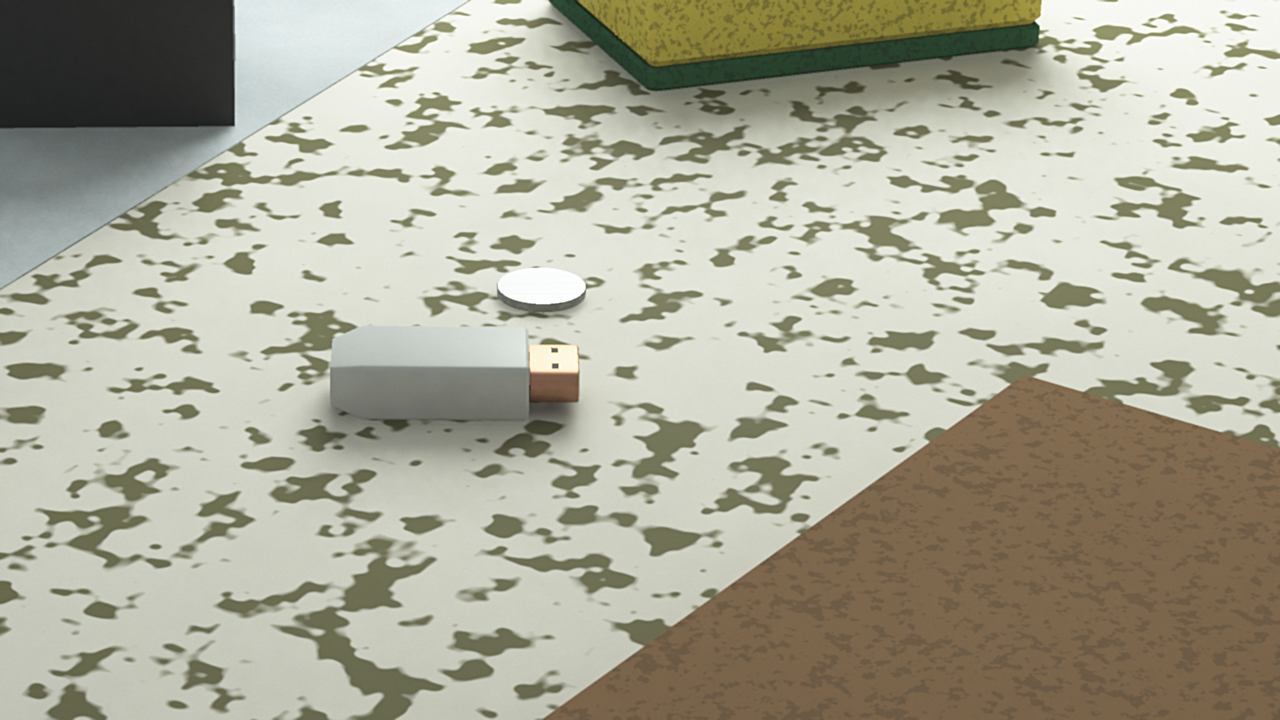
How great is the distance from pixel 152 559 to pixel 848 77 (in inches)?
11.51

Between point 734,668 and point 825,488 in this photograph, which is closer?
point 734,668

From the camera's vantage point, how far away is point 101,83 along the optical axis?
2.758 ft

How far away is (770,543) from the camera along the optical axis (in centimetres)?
66.9

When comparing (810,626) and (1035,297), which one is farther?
(1035,297)

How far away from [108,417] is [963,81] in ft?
0.886

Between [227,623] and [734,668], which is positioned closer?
[734,668]

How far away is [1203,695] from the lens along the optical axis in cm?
57.9

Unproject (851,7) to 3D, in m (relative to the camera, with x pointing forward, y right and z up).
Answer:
(0.889, 0.051, 0.086)

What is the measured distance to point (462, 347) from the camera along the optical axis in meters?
0.715

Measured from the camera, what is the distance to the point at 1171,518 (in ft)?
2.083

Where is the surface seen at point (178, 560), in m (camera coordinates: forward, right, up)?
(0.656, -0.083, -0.036)

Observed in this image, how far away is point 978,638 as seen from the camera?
594 mm

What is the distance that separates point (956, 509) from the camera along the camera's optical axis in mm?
635

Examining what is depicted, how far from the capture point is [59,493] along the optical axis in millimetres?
678

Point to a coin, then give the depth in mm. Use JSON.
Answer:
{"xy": [541, 290], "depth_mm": 764}

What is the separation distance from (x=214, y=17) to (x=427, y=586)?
22.9cm
